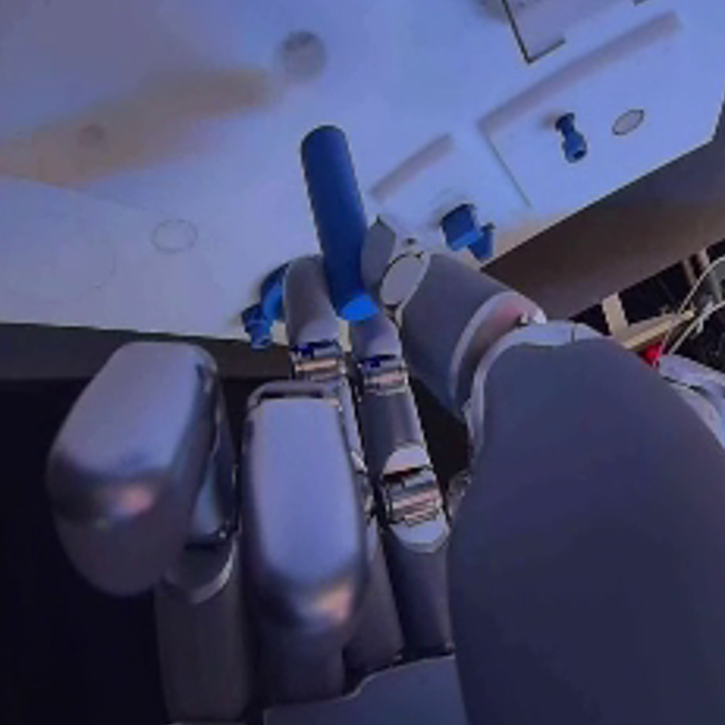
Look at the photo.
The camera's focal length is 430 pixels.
* **farther target (pixel column 98, row 302, pixel column 456, row 108):** Pixel column 98, row 302.
* **d(pixel column 572, row 10, pixel column 167, row 92):** 15 cm.
* **pixel column 161, row 54 or pixel column 390, row 155 in front:** Pixel column 161, row 54.
